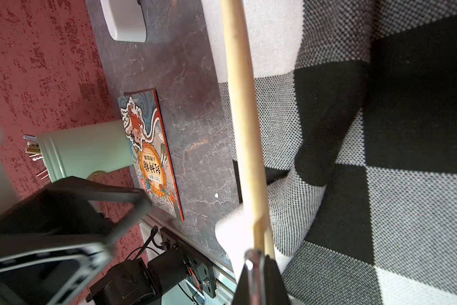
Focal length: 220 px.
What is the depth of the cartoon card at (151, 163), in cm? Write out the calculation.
Actual size ~ 22.5 cm
Edges: (136, 92), (161, 207)
Size in the image = sqrt((161 - 136)**2 + (207 - 92)**2) = 118 px
Depth = focal length * actual size / size in the image = 220 * 22.5 / 118 = 41.9 cm
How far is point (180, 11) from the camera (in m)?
0.273
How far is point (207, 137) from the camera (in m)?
0.297
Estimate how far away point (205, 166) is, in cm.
31.9
